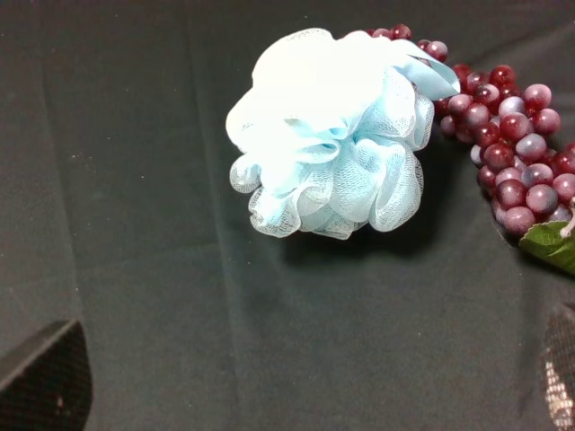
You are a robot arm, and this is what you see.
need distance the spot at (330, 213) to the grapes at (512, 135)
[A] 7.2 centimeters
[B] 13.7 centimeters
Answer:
[B]
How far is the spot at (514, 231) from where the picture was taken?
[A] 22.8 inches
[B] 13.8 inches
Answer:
[B]
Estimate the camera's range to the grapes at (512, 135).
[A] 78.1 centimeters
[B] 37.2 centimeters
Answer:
[B]
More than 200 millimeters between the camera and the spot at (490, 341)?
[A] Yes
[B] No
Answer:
[A]
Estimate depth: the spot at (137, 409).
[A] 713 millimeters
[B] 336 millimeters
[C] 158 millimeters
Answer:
[B]
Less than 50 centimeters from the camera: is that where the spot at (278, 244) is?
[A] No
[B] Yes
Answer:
[B]
